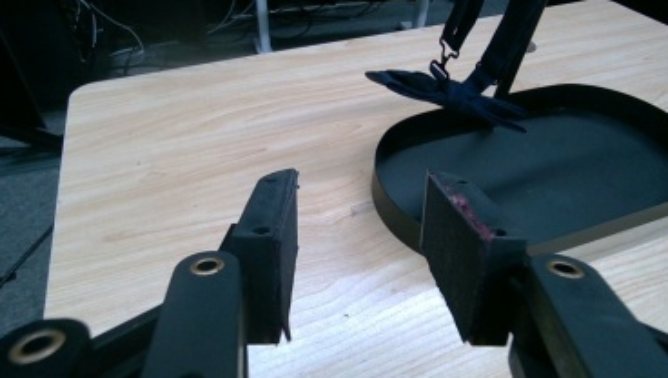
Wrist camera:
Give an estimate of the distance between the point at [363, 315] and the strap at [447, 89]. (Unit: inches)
approx 6.2 inches
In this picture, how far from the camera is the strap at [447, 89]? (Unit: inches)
10.3 inches from the camera.
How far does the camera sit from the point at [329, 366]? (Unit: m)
It's roughly 0.239 metres from the lens.
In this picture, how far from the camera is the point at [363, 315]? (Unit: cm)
Around 26.1 centimetres.
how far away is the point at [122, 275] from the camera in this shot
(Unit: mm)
273 millimetres or so.
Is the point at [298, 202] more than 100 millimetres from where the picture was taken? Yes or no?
yes
